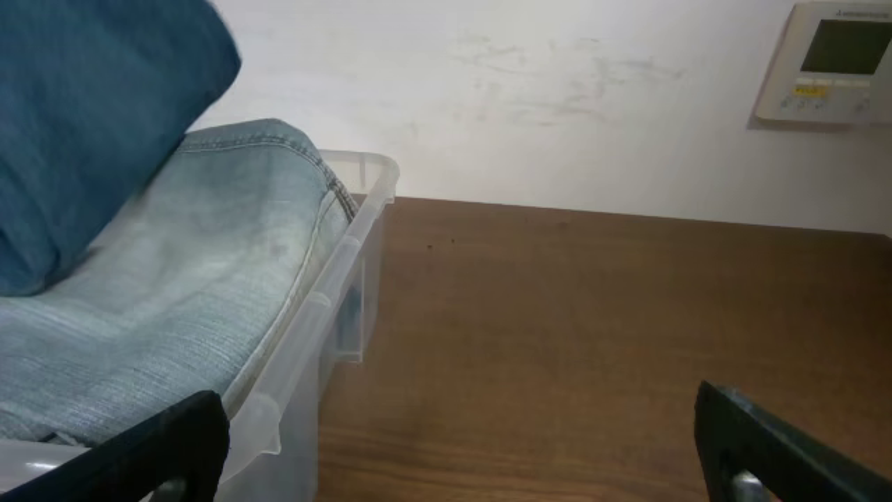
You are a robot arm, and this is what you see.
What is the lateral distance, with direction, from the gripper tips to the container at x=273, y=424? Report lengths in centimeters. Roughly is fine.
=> left 5
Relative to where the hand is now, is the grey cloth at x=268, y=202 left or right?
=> left
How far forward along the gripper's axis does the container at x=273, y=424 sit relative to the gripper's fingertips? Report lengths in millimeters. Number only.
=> 30
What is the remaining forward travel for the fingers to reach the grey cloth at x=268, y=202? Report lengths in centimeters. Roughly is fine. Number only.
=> 18
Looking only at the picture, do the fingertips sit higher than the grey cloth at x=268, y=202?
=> no
